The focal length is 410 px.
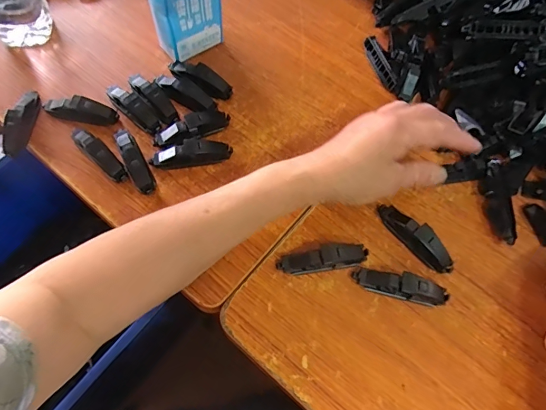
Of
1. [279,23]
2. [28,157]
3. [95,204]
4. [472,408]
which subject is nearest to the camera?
[472,408]

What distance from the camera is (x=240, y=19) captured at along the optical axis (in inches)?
19.86

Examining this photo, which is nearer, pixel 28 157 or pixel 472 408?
pixel 472 408

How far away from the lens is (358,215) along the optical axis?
401 millimetres

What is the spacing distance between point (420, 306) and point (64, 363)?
0.959 feet

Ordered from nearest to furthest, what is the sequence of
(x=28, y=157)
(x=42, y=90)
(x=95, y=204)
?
1. (x=95, y=204)
2. (x=42, y=90)
3. (x=28, y=157)

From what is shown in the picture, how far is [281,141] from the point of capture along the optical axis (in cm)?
43.3

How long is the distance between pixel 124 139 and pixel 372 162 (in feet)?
0.802

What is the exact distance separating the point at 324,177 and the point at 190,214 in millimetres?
111

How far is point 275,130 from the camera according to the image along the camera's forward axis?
1.433 ft

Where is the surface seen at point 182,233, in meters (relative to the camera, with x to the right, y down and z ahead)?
(-0.069, 0.021, 0.309)

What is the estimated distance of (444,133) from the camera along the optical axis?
1.180ft

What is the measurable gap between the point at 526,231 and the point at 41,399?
440 mm

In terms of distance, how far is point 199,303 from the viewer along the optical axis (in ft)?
1.166

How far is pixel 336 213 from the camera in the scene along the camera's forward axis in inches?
15.73

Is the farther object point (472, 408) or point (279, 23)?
point (279, 23)

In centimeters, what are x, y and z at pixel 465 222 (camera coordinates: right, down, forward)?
(18.6, 1.7, 40.9)

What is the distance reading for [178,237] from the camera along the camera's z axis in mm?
307

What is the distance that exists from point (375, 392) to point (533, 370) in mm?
137

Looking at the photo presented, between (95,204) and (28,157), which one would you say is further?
(28,157)

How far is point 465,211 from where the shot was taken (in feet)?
1.354

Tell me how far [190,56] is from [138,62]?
2.47 inches

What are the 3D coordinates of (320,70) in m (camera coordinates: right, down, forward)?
(0.054, -0.155, 0.477)
